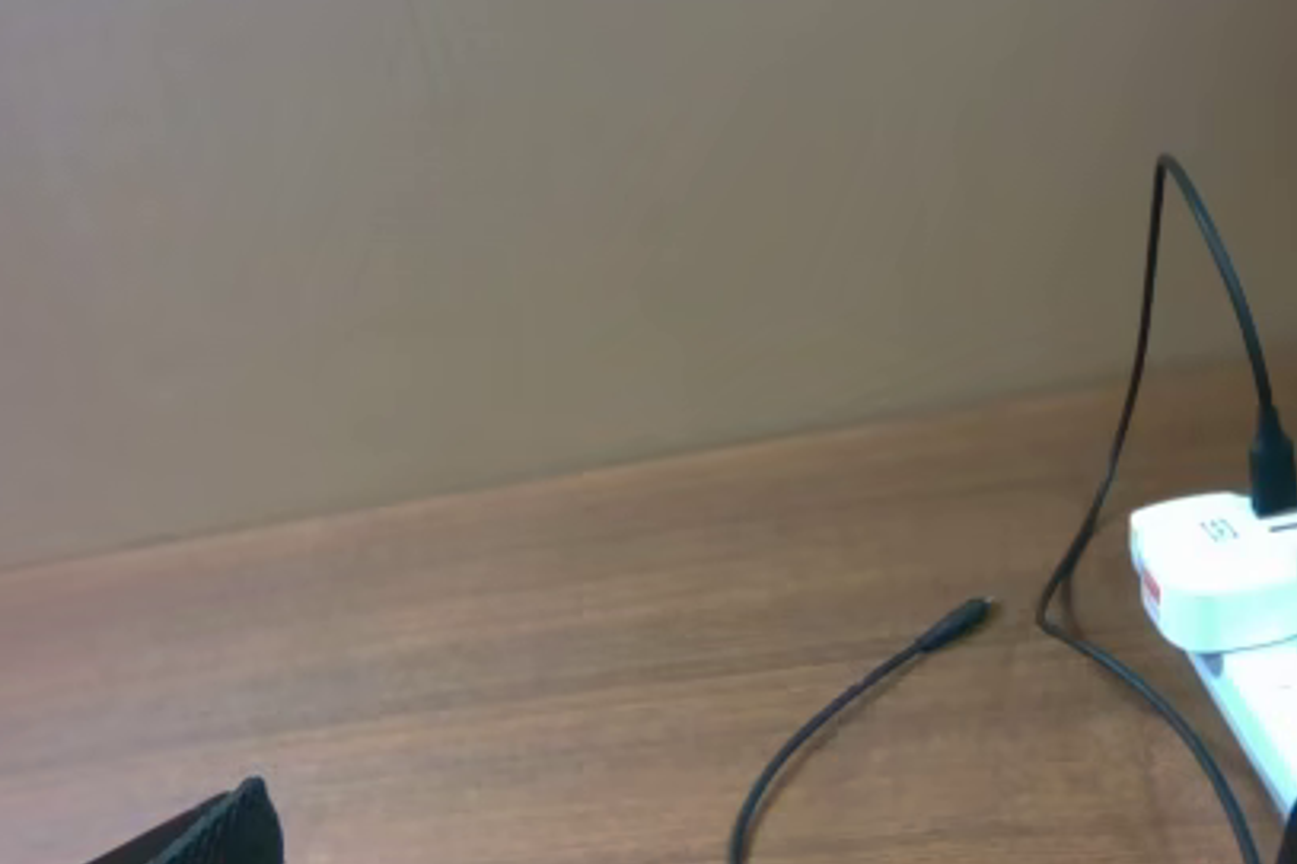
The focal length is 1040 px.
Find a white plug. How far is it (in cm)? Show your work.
Position in the image: (1250, 578)
Edges: (1239, 494), (1266, 642)
Span in the image = √((1266 - 1239)² + (642 - 494)²) = 150 px
Physical span ≈ 5.2 cm
Distance from the camera = focal length · physical span / span in the image = 1040 · 5.2 / 150 = 36.1 cm
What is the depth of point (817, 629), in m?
0.448
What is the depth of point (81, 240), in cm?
61.1
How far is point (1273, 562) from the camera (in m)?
0.331
